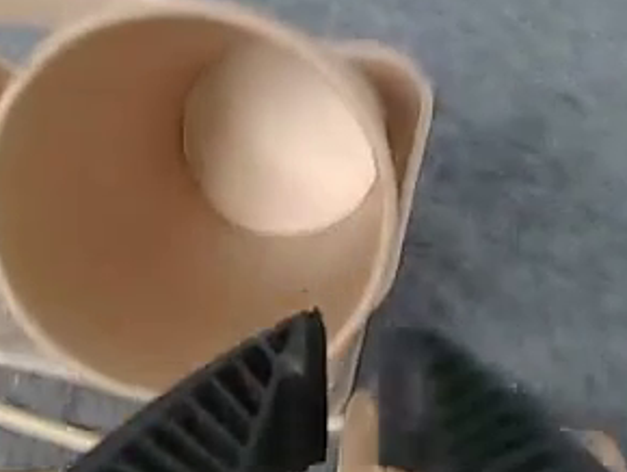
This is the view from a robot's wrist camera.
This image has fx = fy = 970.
Identify the one closer to the camera: point <65, 204> or point <27, 18>. Tell me briefly. -> Going with point <65, 204>.
Identify the one closer to the camera: point <154, 243> or point <321, 5>. Tell me briefly. -> Going with point <154, 243>.
Identify the one closer to the camera: point <545, 55> or point <1, 455>. Tell me briefly. -> Going with point <1, 455>.
